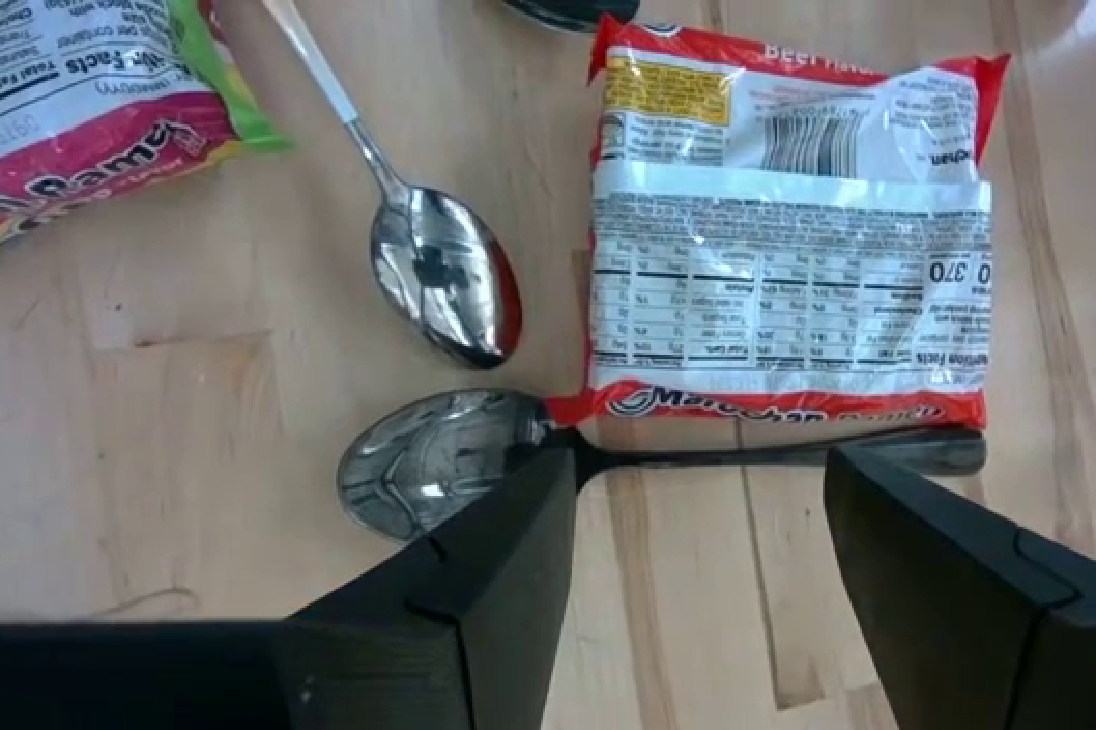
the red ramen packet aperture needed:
11.7 cm.
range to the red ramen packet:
18.8 cm.
